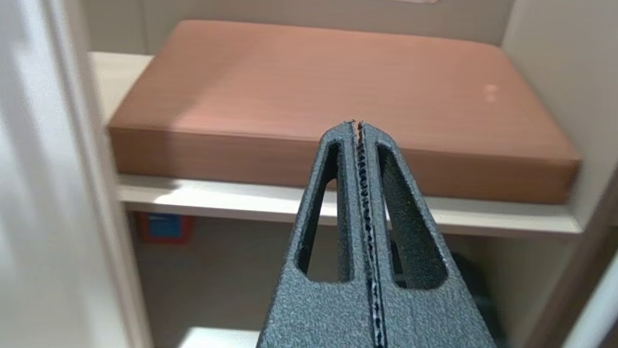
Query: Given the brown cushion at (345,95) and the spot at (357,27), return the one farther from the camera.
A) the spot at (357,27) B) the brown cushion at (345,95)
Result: A
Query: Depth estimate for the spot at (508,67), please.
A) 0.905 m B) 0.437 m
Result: A
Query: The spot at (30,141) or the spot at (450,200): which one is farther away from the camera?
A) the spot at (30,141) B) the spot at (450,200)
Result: B
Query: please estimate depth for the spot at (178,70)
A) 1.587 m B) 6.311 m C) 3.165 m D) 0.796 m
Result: D
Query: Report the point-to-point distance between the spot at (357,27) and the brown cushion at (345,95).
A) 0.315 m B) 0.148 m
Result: A
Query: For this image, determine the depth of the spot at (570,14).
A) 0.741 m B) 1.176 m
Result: A
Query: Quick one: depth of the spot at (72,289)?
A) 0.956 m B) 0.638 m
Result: B
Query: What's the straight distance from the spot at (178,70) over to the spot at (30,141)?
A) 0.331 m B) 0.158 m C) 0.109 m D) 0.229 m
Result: A
